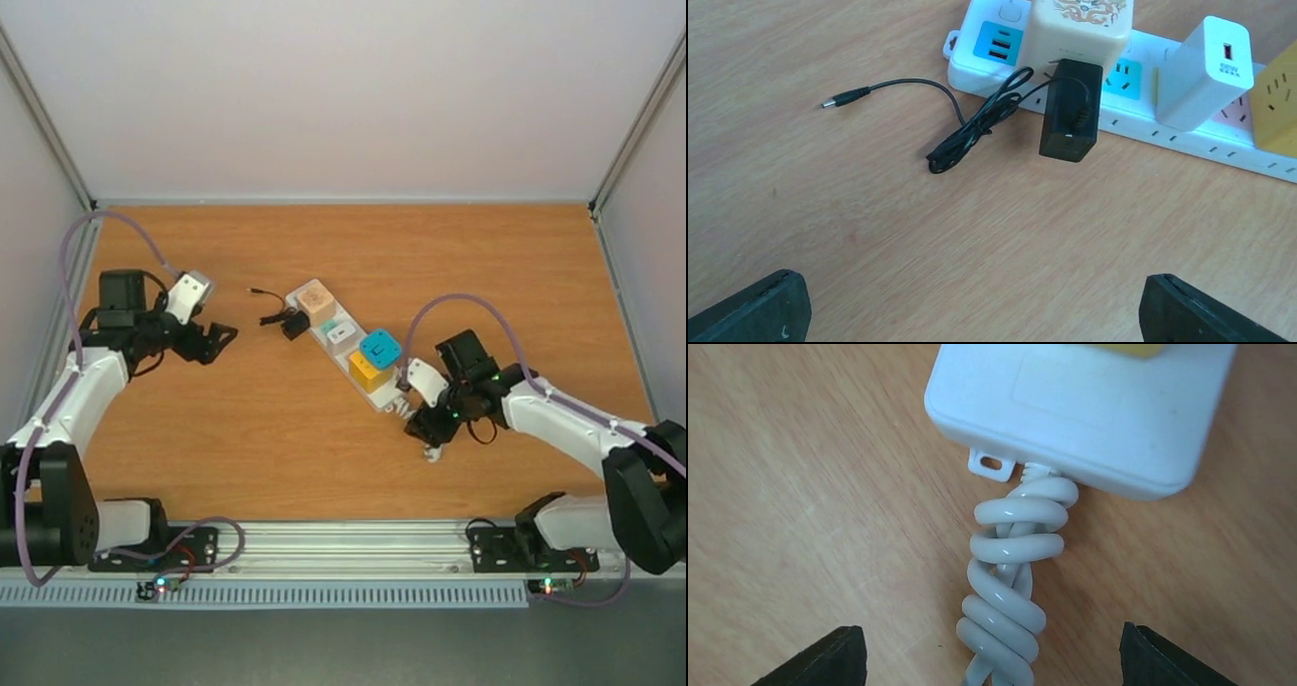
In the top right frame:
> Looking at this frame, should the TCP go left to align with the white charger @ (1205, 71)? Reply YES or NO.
NO
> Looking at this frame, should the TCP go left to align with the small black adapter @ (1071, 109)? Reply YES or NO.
NO
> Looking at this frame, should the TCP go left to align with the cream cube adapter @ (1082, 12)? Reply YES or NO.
NO
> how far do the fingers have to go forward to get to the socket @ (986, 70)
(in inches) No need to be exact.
8
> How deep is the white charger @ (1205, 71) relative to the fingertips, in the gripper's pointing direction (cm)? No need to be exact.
15
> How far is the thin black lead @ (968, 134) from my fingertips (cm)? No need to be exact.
16
